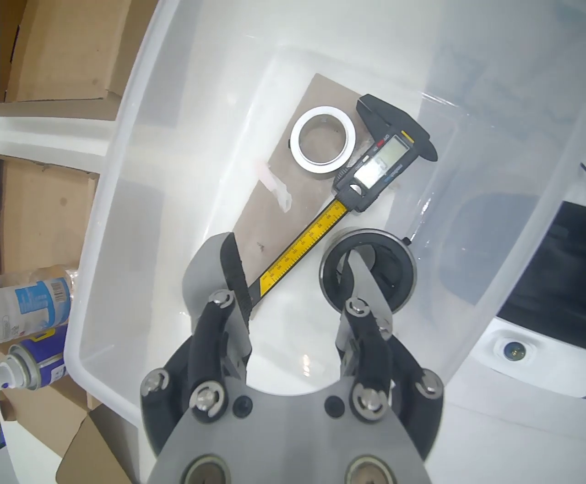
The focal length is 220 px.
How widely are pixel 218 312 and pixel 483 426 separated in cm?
110.8

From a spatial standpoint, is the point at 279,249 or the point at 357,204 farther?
the point at 279,249

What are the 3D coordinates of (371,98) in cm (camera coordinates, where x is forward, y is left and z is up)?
(15.9, -6.3, 11.4)

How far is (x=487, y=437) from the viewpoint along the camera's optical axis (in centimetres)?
68.9

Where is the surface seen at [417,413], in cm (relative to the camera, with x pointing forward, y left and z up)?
(6.2, -3.8, -4.8)

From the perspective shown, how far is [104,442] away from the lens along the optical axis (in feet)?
0.695

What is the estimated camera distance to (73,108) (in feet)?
0.606

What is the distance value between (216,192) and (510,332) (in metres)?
0.688

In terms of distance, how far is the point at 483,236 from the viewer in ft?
0.537

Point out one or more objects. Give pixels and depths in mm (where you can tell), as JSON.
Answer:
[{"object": "caliper", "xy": [381, 163], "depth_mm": 161}, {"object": "clear bin", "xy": [136, 206]}, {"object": "black ring", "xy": [403, 294]}, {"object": "brown sheet", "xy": [260, 221], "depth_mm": 199}]

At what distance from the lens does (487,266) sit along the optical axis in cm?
16.5

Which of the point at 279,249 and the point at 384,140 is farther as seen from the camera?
the point at 279,249

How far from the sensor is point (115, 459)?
22.6 centimetres

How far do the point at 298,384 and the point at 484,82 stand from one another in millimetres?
297

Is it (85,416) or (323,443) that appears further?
(85,416)

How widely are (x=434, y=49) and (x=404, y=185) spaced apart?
0.354ft

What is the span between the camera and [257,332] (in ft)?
0.695

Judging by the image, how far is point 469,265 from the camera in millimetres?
168
